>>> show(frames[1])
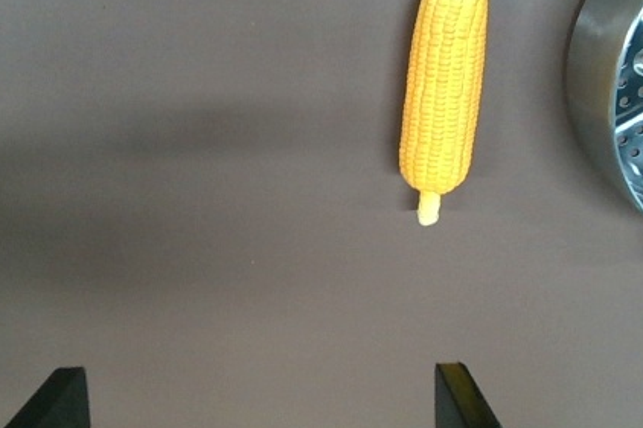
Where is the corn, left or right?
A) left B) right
B
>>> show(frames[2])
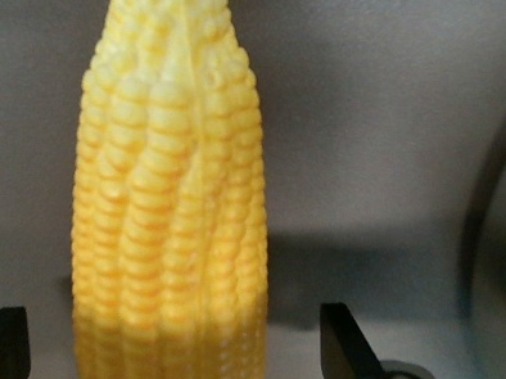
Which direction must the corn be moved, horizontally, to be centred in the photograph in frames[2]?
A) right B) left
A
